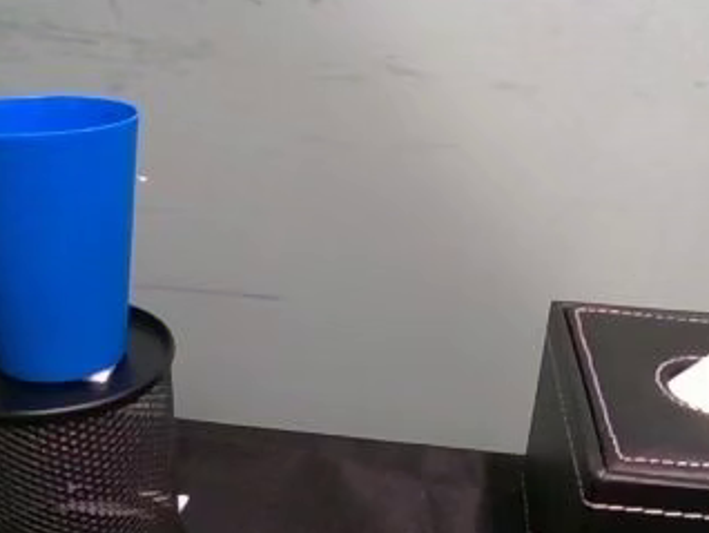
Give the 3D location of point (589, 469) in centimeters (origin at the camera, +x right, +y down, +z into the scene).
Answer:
(6.9, 6.0, 25.7)

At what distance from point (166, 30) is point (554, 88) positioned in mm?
272

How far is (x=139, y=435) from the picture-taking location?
0.911 ft

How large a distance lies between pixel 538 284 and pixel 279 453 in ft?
1.037

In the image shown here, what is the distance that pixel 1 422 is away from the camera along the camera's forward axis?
0.255 metres

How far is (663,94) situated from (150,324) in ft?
1.378

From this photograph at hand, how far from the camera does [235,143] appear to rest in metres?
0.655

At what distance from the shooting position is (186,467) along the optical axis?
0.396 metres

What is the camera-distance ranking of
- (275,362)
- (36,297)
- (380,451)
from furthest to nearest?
(275,362) → (380,451) → (36,297)

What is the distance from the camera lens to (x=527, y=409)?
0.703m

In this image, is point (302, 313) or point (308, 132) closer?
point (308, 132)

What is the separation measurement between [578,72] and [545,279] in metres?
0.150

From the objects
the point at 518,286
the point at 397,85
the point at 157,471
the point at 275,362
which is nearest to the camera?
the point at 157,471

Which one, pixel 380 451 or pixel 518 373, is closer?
pixel 380 451

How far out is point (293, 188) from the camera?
661 mm

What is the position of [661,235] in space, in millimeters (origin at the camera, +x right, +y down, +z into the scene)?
(217, -21, 636)

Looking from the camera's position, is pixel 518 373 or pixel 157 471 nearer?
pixel 157 471

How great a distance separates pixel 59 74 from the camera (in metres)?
0.654

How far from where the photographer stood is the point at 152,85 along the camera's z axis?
647mm

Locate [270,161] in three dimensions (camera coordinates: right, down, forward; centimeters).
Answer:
(-6.2, -7.6, 65.6)

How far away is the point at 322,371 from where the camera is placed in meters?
0.717

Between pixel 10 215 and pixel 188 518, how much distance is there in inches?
6.63

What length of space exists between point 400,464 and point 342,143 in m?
0.300
